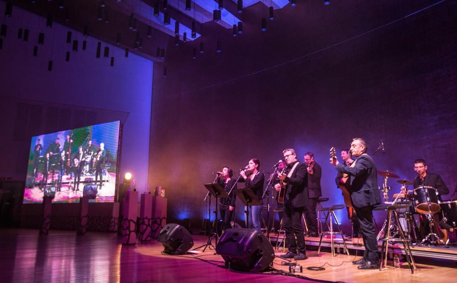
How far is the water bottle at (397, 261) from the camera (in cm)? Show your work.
Endpoints: (395, 253), (397, 268)
True size ≈ 18.0 cm
Size in pixels = √((397 - 395)² + (268 - 253)²) = 15 px
Focal length ≈ 330 px
Depth = focal length · true size / size in pixels = 330 · 18.0 / 15 = 396.0 cm
